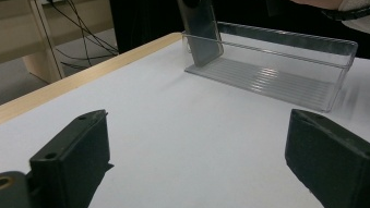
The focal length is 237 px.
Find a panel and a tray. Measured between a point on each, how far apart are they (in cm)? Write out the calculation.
Panel: at (201, 26), depth ≈ 41.9 cm
Tray: at (296, 41), depth ≈ 38.0 cm
Gap in the image plane ≈ 15.4 cm
Depth gap = 41.9 - 38.0 = 3.9 cm
Total distance = √(gap in the image plane² + depth gap²) = √(15.4² + 3.9²) = 15.9 cm
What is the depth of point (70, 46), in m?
2.03
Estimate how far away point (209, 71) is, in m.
0.42
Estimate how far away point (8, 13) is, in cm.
134.1
